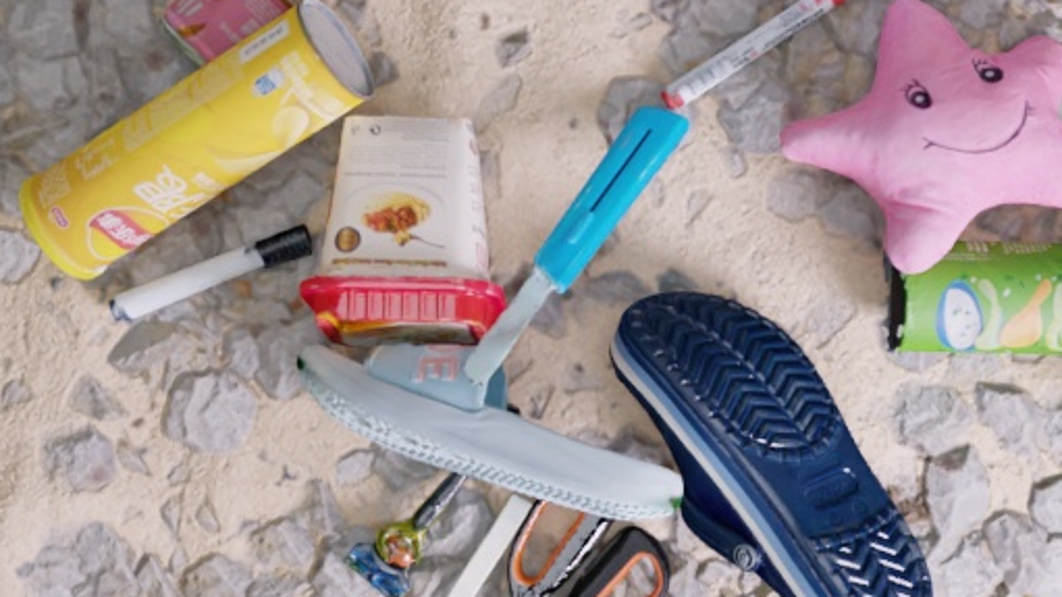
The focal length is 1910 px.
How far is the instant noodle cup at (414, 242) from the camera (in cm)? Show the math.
Edges: (402, 117), (402, 338)
True size across the line of sight ≈ 13.1 cm
Apparent size = 338 - 117 = 221 px
Depth = focal length × true size / apparent size = 1910 × 13.1 / 221 = 113.2 cm
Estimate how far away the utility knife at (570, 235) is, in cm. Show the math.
Edges: (672, 107), (468, 379)
True size across the line of sight ≈ 19.9 cm
Apparent size = √((672 - 468)² + (379 - 107)²) = 340 px
Depth = focal length × true size / apparent size = 1910 × 19.9 / 340 = 111.8 cm
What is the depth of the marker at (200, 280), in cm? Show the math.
Edges: (110, 313), (314, 236)
True size across the line of sight ≈ 13.4 cm
Apparent size = √((314 - 110)² + (313 - 236)²) = 218 px
Depth = focal length × true size / apparent size = 1910 × 13.4 / 218 = 117.4 cm
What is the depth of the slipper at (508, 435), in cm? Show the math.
Edges: (301, 379), (673, 511)
True size across the line of sight ≈ 23.0 cm
Apparent size = √((673 - 301)² + (511 - 379)²) = 395 px
Depth = focal length × true size / apparent size = 1910 × 23.0 / 395 = 111.2 cm
